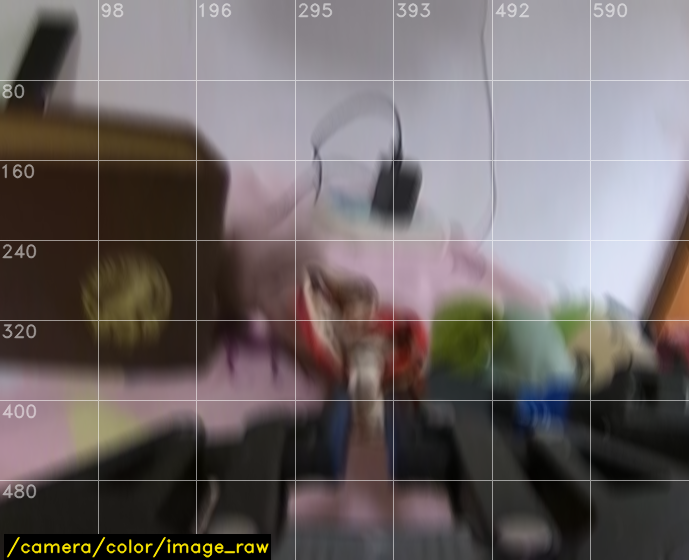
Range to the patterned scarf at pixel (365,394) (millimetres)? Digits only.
132

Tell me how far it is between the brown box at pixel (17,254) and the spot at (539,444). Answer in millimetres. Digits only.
210

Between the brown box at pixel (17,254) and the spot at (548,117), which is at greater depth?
spot at (548,117)

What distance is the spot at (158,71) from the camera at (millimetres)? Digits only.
680

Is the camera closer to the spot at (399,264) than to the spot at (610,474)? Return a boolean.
False

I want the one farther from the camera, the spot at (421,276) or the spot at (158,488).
spot at (421,276)

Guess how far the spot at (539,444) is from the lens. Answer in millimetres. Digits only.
85

